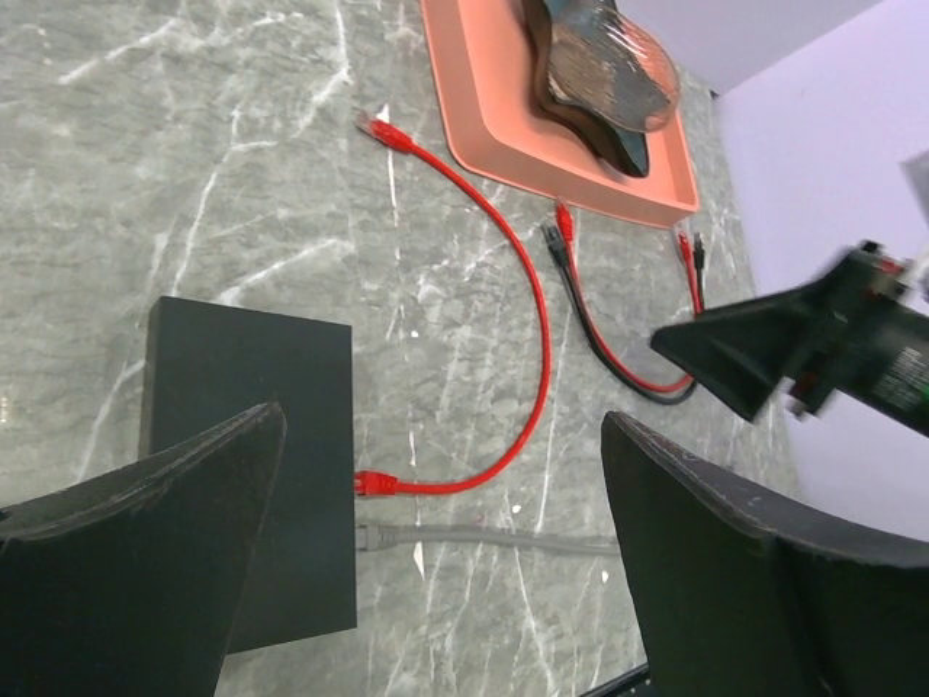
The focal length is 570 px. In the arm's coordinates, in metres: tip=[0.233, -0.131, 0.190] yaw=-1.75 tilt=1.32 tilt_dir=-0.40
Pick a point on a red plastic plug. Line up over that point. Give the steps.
Red plastic plug: pixel (369, 482)
Going straight down, the gripper lands at: (214, 483)
Gap right in the image ≈ 0.077 m
Gap up in the image ≈ 0.007 m
Image right, in the arm's axes = (cos(yaw), sin(yaw)) = (cos(-1.75), sin(-1.75)) = (-0.178, -0.984)
Image up, in the arm's axes = (-sin(yaw), cos(yaw)) = (0.984, -0.178)
Move = gap right × image right + gap up × image up = 0.077 × (-0.178, -0.984) + 0.007 × (0.984, -0.178) = (-0.007, -0.077) m
Target = tip + move = (0.233, -0.131) + (-0.007, -0.077) = (0.226, -0.208) m
Distance to move = √((-0.007)² + (-0.077)²) = 0.077 m
Lined up already (within 0.02 m)? 0.077 ≥ 0.02, so no
